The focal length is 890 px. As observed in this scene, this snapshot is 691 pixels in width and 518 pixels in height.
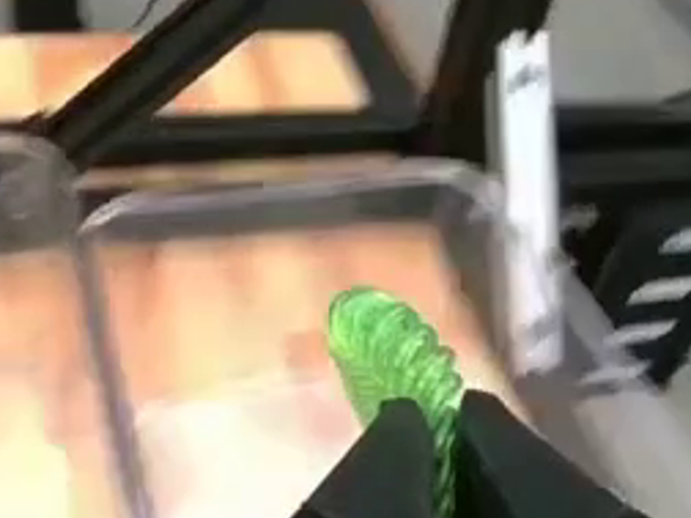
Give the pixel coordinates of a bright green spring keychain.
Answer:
[379, 346]

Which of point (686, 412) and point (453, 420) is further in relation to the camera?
point (686, 412)

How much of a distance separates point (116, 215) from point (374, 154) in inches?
8.36

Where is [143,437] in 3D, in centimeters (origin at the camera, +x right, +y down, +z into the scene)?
(-8.0, 7.1, 35.1)

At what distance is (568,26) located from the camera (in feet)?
7.65

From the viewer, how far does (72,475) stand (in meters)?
0.33

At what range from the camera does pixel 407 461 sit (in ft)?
0.28

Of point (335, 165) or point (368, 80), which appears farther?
point (368, 80)

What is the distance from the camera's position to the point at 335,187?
32.6 centimetres

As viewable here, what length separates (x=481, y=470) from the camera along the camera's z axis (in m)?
0.08

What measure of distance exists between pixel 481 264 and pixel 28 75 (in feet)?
0.90

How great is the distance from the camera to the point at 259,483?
0.34 meters

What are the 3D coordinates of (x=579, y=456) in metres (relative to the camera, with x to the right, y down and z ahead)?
(0.101, 0.085, 0.379)

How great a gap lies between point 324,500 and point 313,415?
30.2cm

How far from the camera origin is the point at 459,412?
0.10 m

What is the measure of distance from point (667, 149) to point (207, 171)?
0.28 metres

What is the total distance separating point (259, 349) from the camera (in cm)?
39.2

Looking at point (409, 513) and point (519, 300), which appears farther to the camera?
point (519, 300)
